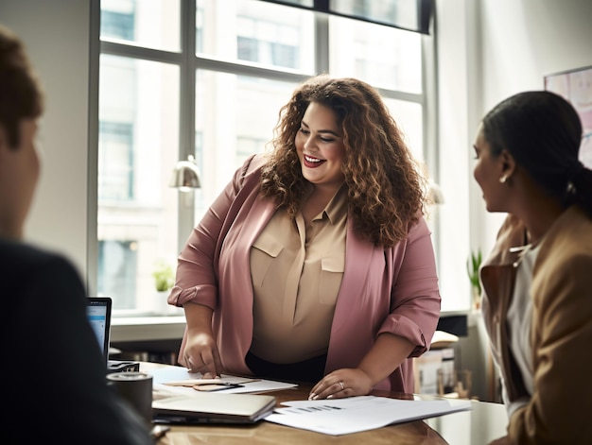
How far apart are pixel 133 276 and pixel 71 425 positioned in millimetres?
4726

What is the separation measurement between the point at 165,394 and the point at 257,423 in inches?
9.0

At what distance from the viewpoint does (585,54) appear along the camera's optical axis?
5.38 meters

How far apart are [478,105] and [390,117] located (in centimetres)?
460

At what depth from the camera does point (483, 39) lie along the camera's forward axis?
6387 mm

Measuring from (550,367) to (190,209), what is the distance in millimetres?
4529

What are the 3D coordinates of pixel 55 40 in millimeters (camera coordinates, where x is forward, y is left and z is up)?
(4488, 1500, 1138)

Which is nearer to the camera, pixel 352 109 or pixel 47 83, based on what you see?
pixel 352 109

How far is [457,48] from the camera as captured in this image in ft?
21.3

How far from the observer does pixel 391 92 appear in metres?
6.56

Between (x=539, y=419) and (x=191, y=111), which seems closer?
(x=539, y=419)

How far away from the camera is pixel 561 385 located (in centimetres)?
91

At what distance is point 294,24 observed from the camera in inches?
239

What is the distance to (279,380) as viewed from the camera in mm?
1841

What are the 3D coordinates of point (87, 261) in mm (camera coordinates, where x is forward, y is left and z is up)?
(4676, 1354, -252)

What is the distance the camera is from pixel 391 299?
1.90m

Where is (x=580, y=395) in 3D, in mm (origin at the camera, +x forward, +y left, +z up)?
(909, -359, -218)

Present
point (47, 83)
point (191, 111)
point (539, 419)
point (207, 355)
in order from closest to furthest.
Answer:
point (539, 419) → point (207, 355) → point (47, 83) → point (191, 111)

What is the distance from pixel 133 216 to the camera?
5195mm

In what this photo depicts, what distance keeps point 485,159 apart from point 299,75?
16.6 ft

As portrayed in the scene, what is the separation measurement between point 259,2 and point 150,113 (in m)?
1.39

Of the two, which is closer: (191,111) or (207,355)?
(207,355)

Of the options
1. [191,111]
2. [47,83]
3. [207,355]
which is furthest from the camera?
[191,111]
